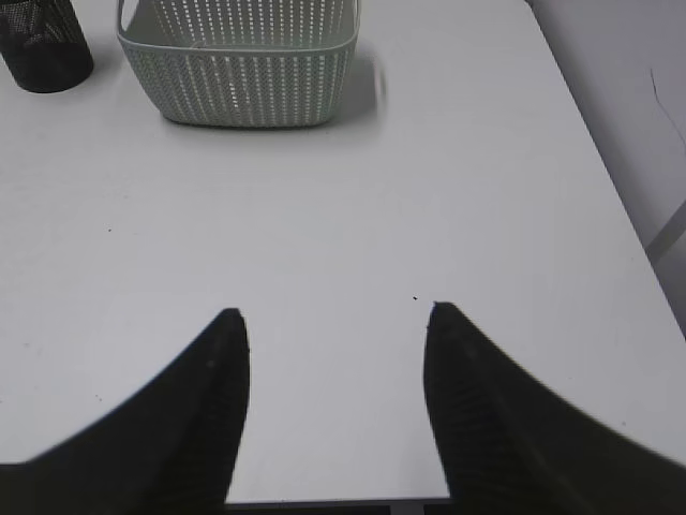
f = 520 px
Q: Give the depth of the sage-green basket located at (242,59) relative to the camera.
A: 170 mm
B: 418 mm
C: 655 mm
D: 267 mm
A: B: 418 mm
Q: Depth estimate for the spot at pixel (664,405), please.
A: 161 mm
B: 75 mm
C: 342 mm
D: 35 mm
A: C: 342 mm
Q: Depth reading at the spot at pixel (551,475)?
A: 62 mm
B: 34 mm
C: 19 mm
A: A: 62 mm
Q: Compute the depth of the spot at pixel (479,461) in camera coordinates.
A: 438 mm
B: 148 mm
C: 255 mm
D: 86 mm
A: D: 86 mm
